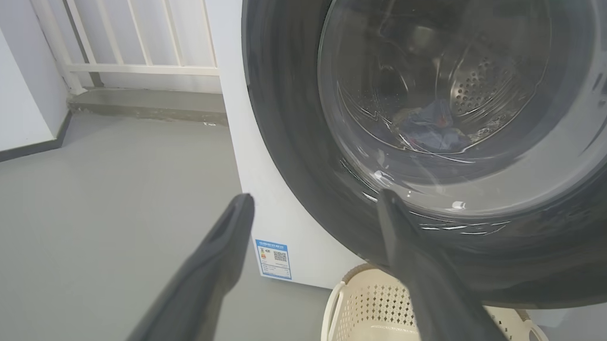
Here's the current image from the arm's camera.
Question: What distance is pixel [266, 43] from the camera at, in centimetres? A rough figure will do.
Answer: Approx. 32 cm

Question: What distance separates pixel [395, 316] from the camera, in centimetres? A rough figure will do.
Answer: Approx. 56 cm

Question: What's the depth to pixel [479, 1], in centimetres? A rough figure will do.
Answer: Approx. 32 cm

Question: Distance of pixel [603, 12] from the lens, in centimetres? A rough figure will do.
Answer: Approx. 27 cm

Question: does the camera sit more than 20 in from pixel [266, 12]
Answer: No

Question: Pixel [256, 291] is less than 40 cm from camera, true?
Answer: No

